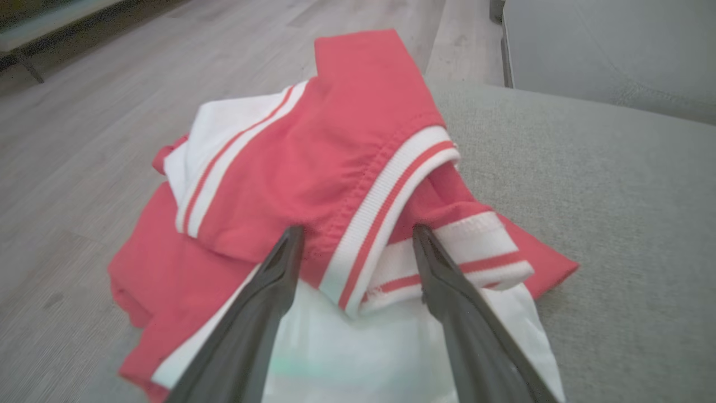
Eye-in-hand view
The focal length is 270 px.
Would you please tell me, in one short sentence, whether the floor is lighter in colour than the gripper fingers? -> Yes, the floor is lighter than the dark gripper fingers.
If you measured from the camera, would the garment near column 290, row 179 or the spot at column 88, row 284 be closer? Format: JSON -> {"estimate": "garment near column 290, row 179"}
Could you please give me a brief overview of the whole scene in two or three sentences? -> A crumpled red and white piece of clothing with striped ribbed bands lies on a grey surface. Two dark gripper fingers reach in from the bottom of the view towards it. Pale wood-look flooring is visible in the background, with part of a grey object at the upper right.
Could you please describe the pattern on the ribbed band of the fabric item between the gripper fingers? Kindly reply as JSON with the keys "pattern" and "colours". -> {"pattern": "stripes", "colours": ["red", "white"]}
